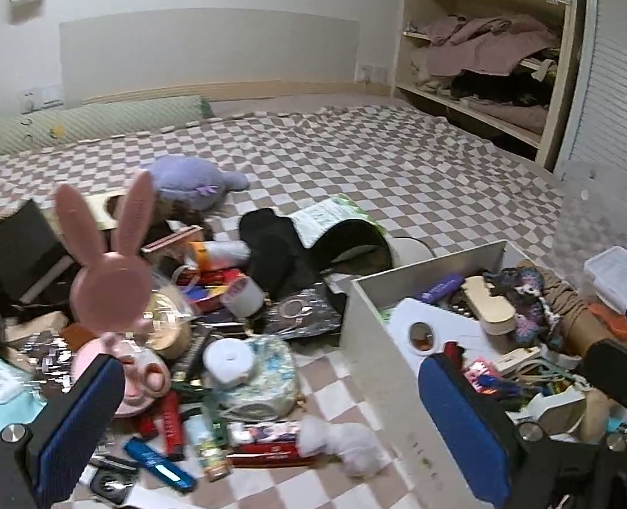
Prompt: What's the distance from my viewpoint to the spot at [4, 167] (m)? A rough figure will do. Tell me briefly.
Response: About 0.71m.

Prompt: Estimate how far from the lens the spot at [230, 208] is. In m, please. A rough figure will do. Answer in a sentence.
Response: I'd say 0.65m.

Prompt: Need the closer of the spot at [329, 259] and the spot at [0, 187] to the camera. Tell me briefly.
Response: The spot at [329, 259].

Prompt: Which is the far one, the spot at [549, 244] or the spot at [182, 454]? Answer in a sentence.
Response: The spot at [549, 244], it's more distant.

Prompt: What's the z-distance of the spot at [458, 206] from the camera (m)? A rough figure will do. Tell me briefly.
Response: Looks like 0.77m.

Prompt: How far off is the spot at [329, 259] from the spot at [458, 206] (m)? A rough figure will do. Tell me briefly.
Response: Close to 0.42m.

